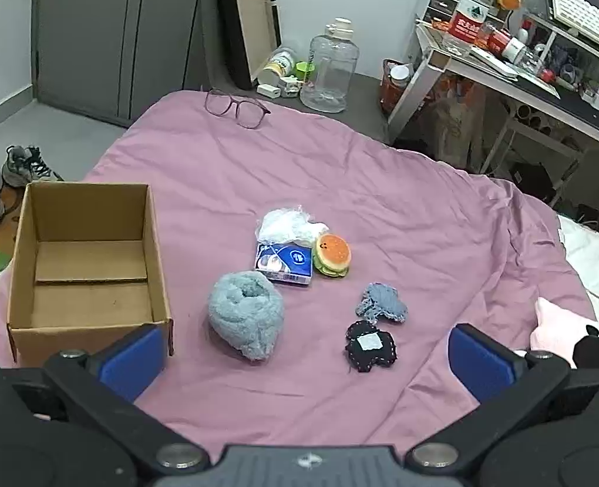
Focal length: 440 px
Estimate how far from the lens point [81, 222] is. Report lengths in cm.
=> 50.0cm
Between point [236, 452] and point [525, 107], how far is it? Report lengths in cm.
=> 130.8cm
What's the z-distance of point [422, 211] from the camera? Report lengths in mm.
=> 754mm
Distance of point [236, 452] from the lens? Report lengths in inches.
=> 2.4in
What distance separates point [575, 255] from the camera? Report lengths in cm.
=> 80.1cm
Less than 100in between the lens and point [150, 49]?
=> Yes
